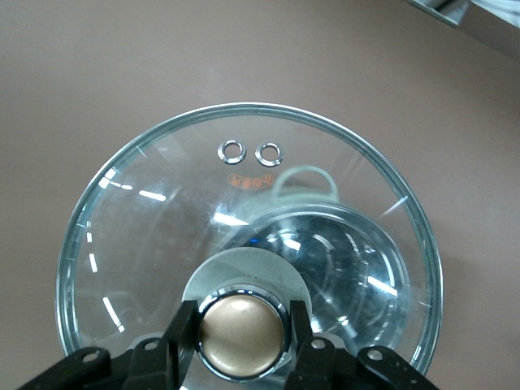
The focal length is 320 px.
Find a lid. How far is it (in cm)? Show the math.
Location: (275, 179)
Opposite edges: (69, 223), (434, 242)
Span in the image = √((434 - 69)² + (242 - 223)²) = 365 px
Physical span ≈ 23.3 cm
Depth = focal length · physical span / span in the image = 320 · 23.3 / 365 = 20.4 cm
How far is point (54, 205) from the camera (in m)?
0.442
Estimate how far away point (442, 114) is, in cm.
46.7
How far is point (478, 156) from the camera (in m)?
0.479
